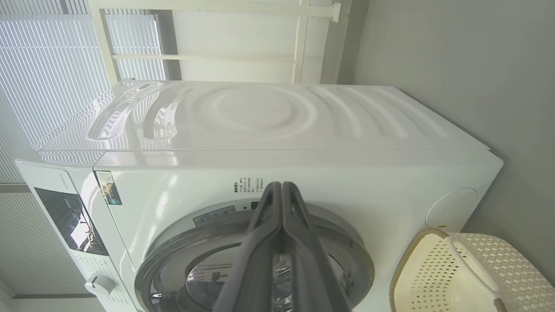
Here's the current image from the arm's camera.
I want to know how far the spot at x=155, y=68 is from the camera. (in m)
=> 1.32 metres
Report the depth value at the spot at x=325, y=80. (in m)
=> 1.33 metres
From the camera, how far is the spot at x=281, y=32? (in m)
=> 1.25 metres
What's the camera's distance to the spot at x=193, y=243? (in m)
=> 0.40 metres
Estimate how far from the lens the spot at x=181, y=167 is. (in m)
=> 0.38 metres
Is the spot at x=86, y=83 or the spot at x=431, y=303 the nearer one?
=> the spot at x=431, y=303
